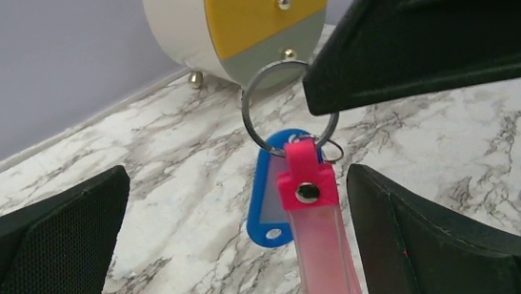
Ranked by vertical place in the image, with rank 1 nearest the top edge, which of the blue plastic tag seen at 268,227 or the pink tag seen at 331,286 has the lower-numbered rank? the blue plastic tag
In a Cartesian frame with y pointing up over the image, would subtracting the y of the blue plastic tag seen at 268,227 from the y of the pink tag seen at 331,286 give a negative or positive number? negative
